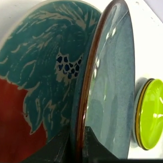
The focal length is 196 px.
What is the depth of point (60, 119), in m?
0.200
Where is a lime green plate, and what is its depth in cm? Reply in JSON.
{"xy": [154, 113], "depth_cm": 43.7}
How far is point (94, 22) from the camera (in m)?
0.204
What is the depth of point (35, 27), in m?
0.153
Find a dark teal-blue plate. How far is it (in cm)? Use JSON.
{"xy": [110, 80], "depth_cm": 22.3}
